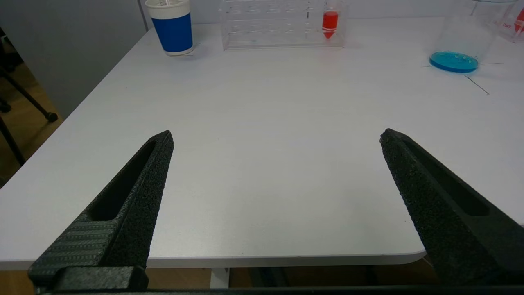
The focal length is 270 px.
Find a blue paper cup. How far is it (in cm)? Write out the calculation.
Position in the image: (170, 14)
Endpoints: (155, 28), (191, 25)
Size in the image = √((191 − 155)² + (28 − 25)²) = 36 px
True size ≈ 6.4 cm
Distance = focal length × true size / size in the image = 270 × 6.4 / 36 = 48.0 cm
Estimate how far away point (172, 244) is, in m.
0.22
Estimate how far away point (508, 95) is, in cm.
36.6
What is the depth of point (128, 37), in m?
0.73
